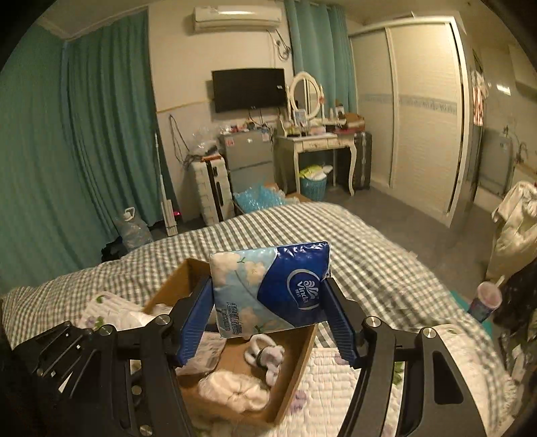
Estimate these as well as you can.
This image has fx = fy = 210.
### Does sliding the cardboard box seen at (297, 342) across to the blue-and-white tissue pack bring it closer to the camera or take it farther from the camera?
closer

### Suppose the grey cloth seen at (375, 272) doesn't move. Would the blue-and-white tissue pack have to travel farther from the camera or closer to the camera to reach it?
farther

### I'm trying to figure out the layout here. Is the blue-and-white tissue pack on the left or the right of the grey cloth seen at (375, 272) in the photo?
left

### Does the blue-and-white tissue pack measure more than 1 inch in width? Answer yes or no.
yes

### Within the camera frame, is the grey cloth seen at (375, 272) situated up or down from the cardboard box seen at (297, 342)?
up

